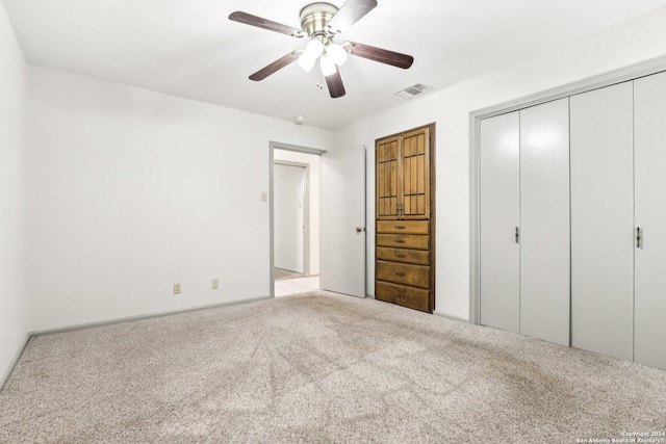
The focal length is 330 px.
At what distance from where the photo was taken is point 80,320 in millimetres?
3145

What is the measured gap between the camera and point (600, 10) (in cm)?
224

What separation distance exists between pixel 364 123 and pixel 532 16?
2.47 metres

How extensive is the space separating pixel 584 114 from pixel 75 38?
4029 mm

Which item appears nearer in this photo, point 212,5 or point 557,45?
point 212,5

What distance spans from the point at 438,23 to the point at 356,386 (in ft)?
8.38

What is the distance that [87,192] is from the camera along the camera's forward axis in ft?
10.4

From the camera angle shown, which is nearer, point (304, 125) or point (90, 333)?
point (90, 333)

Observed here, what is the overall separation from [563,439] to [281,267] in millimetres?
5926

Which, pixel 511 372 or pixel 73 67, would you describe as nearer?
pixel 511 372

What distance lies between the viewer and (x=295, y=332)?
10.0ft

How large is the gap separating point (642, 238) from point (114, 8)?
13.0ft

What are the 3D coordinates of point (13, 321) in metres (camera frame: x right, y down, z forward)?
(-2.28, 0.71, 2.34)

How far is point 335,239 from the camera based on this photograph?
4852 mm

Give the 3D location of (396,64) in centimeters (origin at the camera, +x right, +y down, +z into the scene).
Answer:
(45, -110, 229)

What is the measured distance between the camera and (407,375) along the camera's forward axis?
2158mm

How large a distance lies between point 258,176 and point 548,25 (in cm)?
332

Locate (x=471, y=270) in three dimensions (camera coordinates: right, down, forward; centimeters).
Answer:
(141, 50, 332)

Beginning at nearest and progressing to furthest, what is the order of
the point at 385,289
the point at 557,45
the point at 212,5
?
the point at 212,5, the point at 557,45, the point at 385,289

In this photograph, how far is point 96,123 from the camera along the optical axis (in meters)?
3.24

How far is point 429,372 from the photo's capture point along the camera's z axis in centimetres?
220

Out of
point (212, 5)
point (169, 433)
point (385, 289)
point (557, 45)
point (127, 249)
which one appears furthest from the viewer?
point (385, 289)

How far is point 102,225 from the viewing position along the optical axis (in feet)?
10.7
